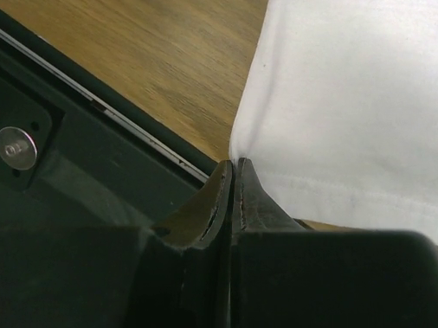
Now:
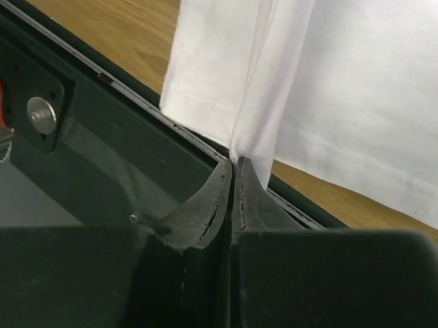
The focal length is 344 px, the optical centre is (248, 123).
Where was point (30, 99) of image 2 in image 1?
[2, 130]
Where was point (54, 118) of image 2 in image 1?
[35, 152]
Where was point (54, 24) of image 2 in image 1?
[42, 43]
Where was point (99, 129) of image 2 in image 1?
[91, 166]
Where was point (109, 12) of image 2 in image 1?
[121, 39]
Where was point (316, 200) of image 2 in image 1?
hidden
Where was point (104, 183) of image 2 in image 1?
[92, 225]
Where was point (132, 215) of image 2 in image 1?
hidden
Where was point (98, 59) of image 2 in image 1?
[98, 88]
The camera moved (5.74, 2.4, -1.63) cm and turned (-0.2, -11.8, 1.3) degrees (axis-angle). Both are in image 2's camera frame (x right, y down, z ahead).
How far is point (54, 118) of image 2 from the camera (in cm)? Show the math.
Same point in image 1: (35, 152)
Lens distortion: small
Corrected for the turn = (35, 152) rotated by (0.2, 11.8, -1.3) degrees = (124, 152)
Parallax in x = 124 - 54 = 70 px
Pixels from centre = 124 - 248 = -124 px
Depth = (focal length × move right - pixels from centre × move ahead) / parallax = (344 × 5.74 - (-124) × (-1.63)) / 70 = (1974.56 - 202.12) / 70 = 1772.44 / 70 = 25.3 cm
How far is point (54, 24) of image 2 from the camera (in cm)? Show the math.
Same point in image 1: (42, 43)
Lens distortion: small
Corrected for the turn = (42, 43) rotated by (0.2, 11.8, -1.3) degrees = (127, 53)
Parallax in x = 127 - 54 = 73 px
Pixels from centre = 127 - 248 = -121 px
Depth = (focal length × move right - pixels from centre × move ahead) / parallax = (344 × 5.74 - (-121) × (-1.63)) / 73 = (1974.56 - 197.23) / 73 = 1777.33 / 73 = 24.3 cm
